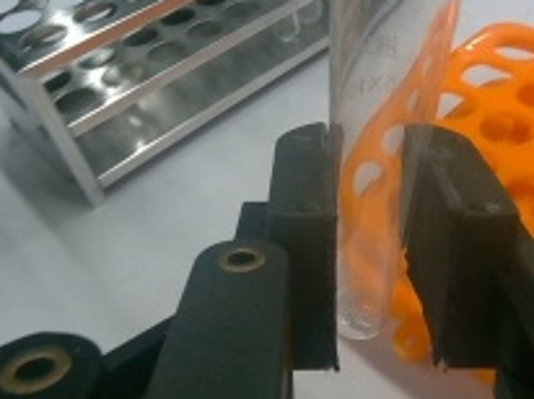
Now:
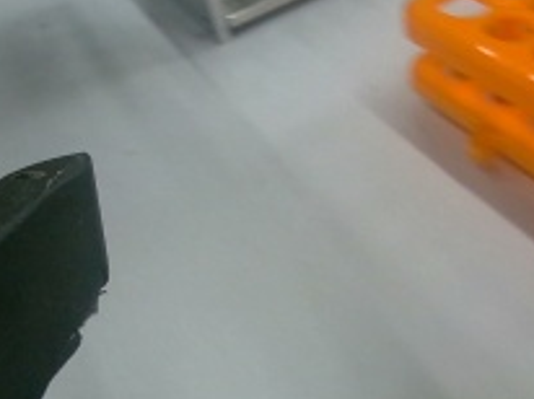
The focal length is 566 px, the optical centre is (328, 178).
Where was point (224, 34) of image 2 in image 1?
[95, 197]
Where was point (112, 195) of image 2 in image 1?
out of view
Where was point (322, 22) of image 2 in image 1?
[210, 164]
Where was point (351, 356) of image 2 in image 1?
out of view
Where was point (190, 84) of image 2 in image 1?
[57, 267]
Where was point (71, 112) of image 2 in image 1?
out of view
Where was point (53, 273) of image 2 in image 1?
on the gripper
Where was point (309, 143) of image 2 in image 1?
hidden
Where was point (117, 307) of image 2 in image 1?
out of view
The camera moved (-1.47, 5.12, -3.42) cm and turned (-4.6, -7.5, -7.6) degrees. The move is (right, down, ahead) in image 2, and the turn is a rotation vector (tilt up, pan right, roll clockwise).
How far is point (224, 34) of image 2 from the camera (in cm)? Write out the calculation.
In image 1: (95, 197)
Lens distortion: small
Corrected for the turn = (95, 197) rotated by (4.6, 7.5, 7.6) degrees = (180, 127)
Shift in y = 127 - 34 = 93 px
Pixels from centre = 127 - 178 = -51 px
Depth = (focal length × move down - pixels from centre × move ahead) / shift = (566 × 5.12 - (-51) × (-3.42)) / 93 = (2897.92 - 174.42) / 93 = 2723.5 / 93 = 29.3 cm
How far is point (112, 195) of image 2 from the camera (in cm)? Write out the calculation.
In image 1: out of view, so can't triangulate
Depth by eye ≈ 23.2 cm
